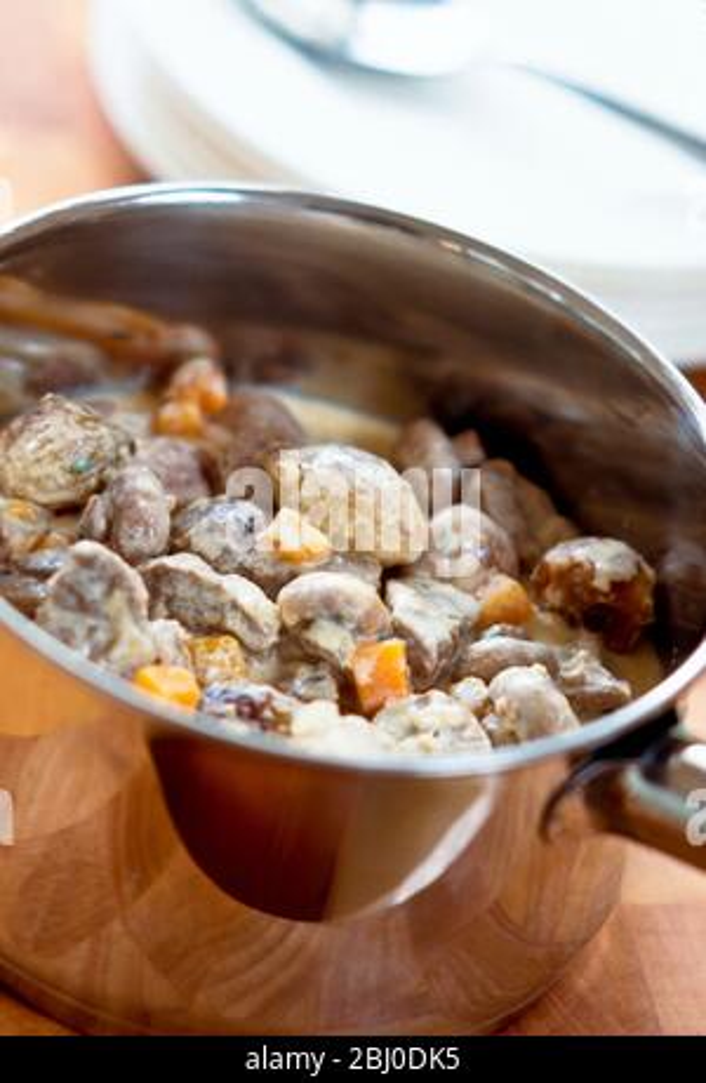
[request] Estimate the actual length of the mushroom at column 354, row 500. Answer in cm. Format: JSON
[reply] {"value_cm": 4.1}
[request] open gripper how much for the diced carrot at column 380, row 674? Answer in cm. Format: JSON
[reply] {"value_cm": 1.2}
